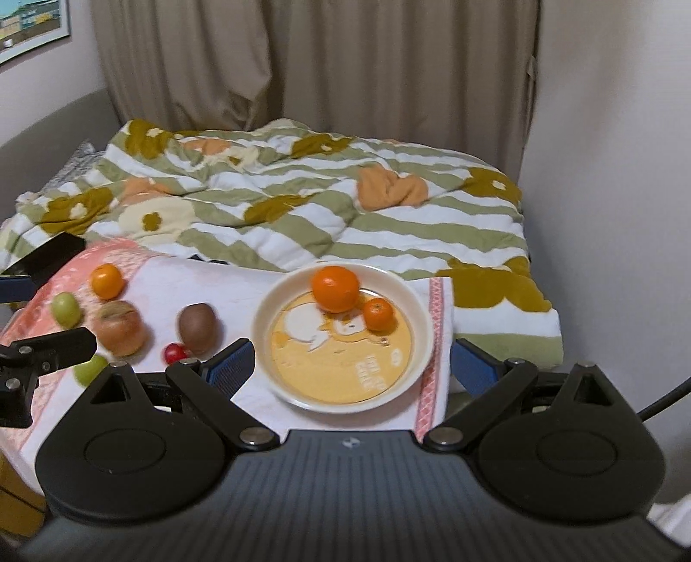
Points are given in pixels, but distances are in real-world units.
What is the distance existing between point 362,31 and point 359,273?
1.174 metres

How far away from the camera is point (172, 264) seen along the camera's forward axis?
1.518ft

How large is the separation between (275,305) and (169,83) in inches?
58.33

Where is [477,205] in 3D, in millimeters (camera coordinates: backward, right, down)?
(-892, 378, -186)

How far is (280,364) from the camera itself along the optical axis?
33.5 cm

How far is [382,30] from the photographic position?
104.1 centimetres

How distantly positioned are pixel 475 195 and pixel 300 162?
61.5 centimetres

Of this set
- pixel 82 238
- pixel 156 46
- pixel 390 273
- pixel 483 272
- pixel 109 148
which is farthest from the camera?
pixel 156 46

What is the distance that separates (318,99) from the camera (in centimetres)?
133.0

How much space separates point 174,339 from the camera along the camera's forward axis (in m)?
0.357

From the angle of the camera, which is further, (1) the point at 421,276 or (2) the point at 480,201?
(2) the point at 480,201

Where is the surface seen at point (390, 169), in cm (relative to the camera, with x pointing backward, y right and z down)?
(-104.9, 13.8, -33.3)

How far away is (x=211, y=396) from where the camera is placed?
7.2 centimetres

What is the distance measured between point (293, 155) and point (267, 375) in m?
1.019

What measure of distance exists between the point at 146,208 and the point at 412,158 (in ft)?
3.074

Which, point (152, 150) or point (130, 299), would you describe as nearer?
point (130, 299)

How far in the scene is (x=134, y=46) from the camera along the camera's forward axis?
1.077m

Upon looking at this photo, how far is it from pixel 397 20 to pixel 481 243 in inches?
37.34

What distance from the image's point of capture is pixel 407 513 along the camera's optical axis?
0.038 metres

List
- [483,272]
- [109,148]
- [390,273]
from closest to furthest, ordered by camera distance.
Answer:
[390,273]
[483,272]
[109,148]

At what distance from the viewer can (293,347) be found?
0.352 meters

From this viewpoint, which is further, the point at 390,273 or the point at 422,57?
the point at 422,57

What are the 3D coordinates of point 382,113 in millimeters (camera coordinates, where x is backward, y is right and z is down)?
(-1318, 146, -687)
